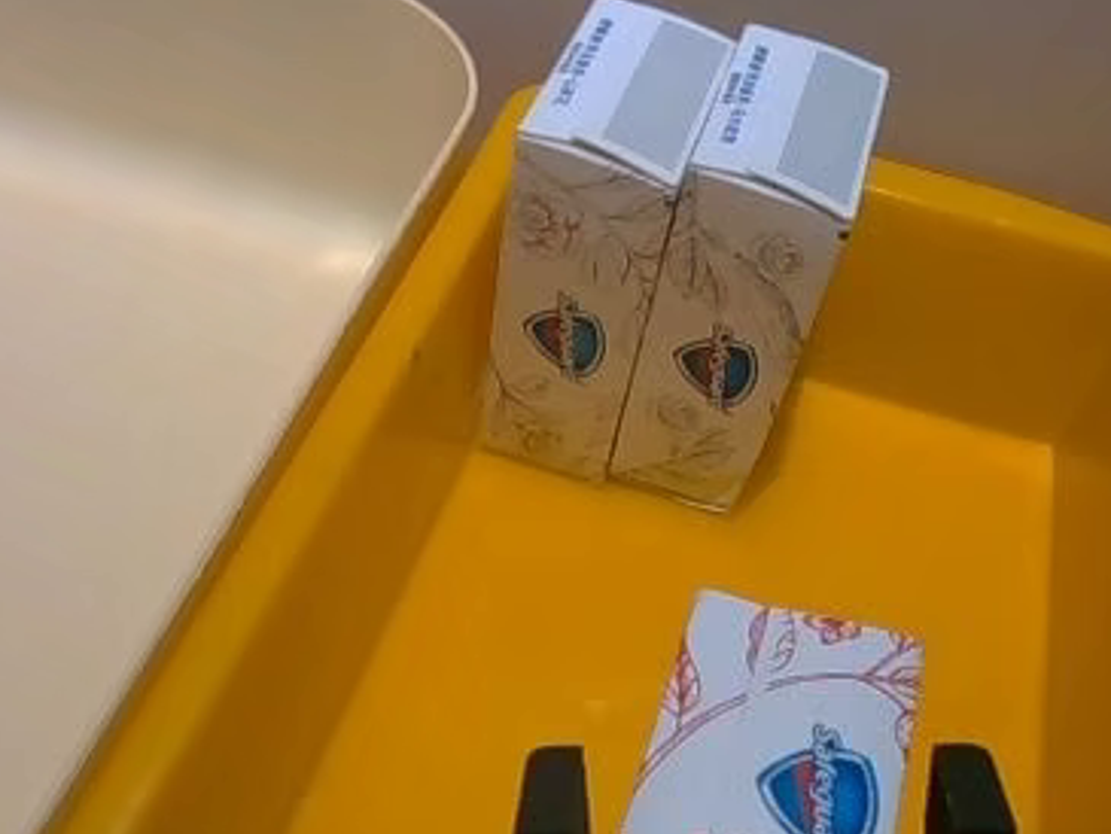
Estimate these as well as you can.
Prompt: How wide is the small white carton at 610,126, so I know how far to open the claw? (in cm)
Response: 3.3 centimeters

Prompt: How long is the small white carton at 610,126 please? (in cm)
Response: 11.0 centimeters

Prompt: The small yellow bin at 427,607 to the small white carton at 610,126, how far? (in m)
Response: 0.117 meters

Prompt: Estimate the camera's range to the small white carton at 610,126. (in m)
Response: 0.243 meters

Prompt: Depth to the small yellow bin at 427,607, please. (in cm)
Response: 28.5 centimeters

